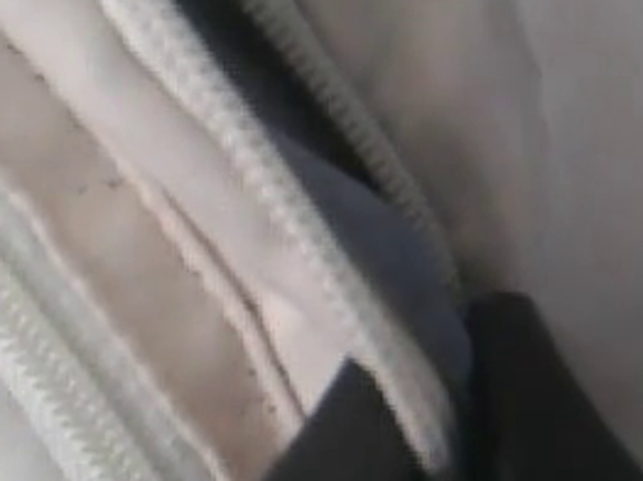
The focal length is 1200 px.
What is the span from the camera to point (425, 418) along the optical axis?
0.310ft

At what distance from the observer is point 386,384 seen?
3.85 inches

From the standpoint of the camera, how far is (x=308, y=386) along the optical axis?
0.407 feet

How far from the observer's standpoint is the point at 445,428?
9.5 cm

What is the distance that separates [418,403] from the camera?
9.6cm
